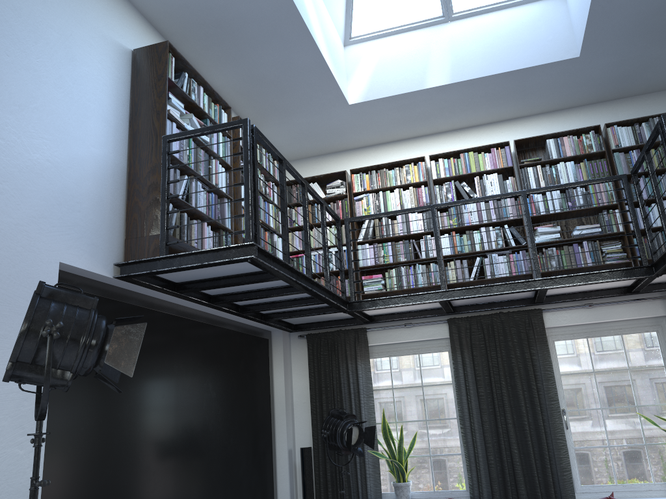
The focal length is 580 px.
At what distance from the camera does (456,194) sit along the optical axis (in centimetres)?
624

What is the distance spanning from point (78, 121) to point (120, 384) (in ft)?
5.49

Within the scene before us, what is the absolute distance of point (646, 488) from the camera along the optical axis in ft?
17.2

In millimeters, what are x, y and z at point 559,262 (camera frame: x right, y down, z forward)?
(2214, 357, 5645)

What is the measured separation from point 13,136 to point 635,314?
5421 millimetres

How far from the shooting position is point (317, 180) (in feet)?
22.2

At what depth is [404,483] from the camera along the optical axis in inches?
223

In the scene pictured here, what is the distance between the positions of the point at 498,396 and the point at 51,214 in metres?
4.38

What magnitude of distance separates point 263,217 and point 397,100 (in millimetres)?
1837

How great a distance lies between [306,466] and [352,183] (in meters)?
3.03

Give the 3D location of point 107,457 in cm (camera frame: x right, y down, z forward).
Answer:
(-135, 139, 346)

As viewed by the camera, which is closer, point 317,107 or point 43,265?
point 43,265

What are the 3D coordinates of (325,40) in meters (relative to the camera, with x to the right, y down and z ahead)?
(-0.07, -1.70, 5.27)

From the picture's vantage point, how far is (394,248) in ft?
20.2

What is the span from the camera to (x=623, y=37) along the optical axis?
5.12m

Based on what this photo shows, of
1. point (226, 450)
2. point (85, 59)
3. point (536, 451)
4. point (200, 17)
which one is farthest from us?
point (536, 451)

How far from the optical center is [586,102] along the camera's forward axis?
6.21m

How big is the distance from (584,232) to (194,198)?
12.4 feet

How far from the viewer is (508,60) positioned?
219 inches

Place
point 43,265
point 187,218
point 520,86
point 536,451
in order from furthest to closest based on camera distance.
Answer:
point 520,86
point 536,451
point 187,218
point 43,265

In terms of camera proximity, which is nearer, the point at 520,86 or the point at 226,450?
the point at 226,450

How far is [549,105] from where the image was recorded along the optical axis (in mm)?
6224

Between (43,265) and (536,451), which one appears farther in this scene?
(536,451)
